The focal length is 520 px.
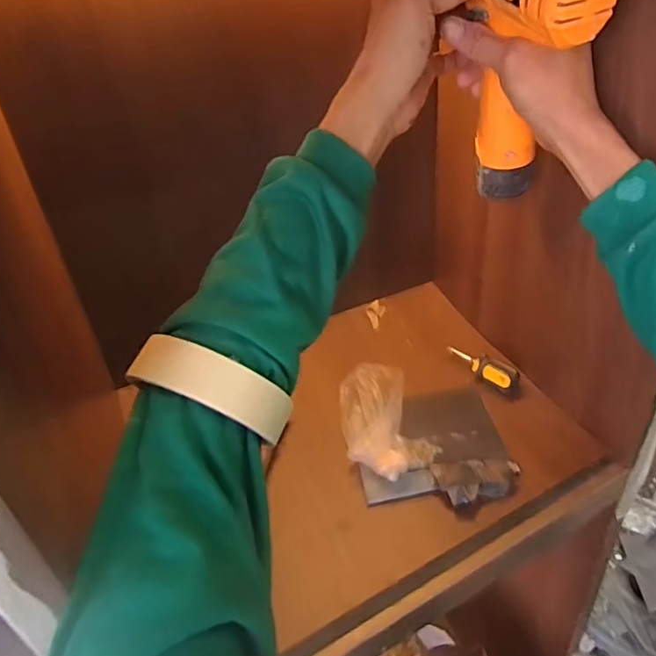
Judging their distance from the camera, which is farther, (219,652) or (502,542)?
(502,542)

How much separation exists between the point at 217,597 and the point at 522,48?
13.66 inches

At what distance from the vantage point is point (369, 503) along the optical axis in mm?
477

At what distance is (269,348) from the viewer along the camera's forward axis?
0.30m

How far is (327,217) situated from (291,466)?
0.28 metres

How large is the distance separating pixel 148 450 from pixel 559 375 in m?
0.40

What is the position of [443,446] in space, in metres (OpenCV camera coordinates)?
(0.114, 0.111, 0.516)

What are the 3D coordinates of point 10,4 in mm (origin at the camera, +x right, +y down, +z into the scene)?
(-224, -232, 372)

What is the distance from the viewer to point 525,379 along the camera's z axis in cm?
55.6

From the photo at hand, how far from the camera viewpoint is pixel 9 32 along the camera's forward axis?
378mm

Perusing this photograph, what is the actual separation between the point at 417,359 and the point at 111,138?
38.2 centimetres

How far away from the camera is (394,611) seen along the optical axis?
411mm

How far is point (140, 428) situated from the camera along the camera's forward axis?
0.28 m

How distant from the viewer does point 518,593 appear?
73.1 centimetres

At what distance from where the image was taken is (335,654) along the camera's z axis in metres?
0.40

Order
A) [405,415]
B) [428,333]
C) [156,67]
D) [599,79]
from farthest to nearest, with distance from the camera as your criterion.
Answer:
[428,333]
[405,415]
[156,67]
[599,79]

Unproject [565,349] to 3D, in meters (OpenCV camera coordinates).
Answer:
(0.232, 0.019, 0.493)

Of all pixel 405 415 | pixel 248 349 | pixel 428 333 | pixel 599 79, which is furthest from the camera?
pixel 428 333

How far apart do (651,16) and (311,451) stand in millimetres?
453

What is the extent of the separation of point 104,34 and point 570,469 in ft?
1.75

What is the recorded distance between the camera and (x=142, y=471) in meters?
0.27

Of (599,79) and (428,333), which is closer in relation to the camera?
(599,79)
